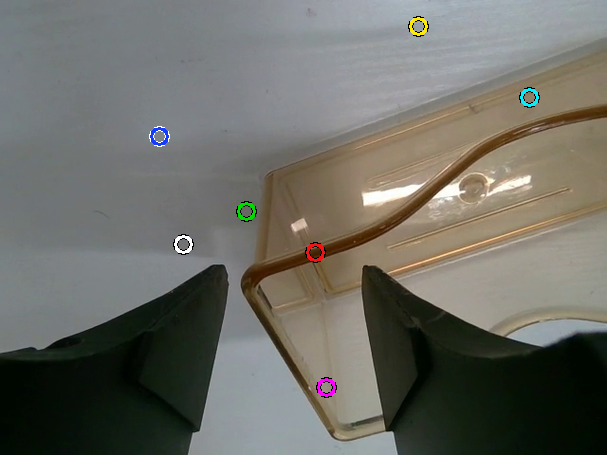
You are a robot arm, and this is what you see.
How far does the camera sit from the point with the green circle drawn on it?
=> 5.9 inches
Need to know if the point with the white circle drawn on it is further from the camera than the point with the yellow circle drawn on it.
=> yes
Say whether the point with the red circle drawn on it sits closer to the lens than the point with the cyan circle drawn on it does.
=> yes
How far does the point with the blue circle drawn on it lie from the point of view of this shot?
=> 5.1 inches
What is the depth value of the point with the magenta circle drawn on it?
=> 7.8 inches
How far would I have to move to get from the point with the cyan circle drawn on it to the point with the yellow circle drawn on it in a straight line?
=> 2.0 inches
